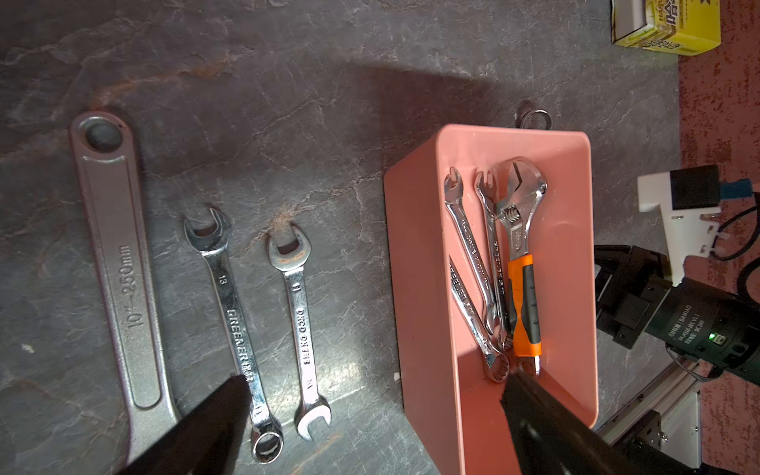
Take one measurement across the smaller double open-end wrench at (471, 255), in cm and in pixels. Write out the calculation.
Real size: about 16.3 cm
Edge pixels: (448, 174), (493, 334)
Apparent size = sqrt((493 - 448)^2 + (334 - 174)^2) = 166 px
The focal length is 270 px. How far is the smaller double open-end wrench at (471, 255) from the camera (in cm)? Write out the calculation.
Depth = focal length * real size / apparent size = 270 * 16.3 / 166 = 26.5 cm
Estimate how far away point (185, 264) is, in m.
0.169
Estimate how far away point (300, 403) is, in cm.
20.3
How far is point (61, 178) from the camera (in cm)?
14.4
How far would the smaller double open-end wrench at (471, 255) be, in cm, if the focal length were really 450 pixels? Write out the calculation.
Depth = focal length * real size / apparent size = 450 * 16.3 / 166 = 44.2 cm
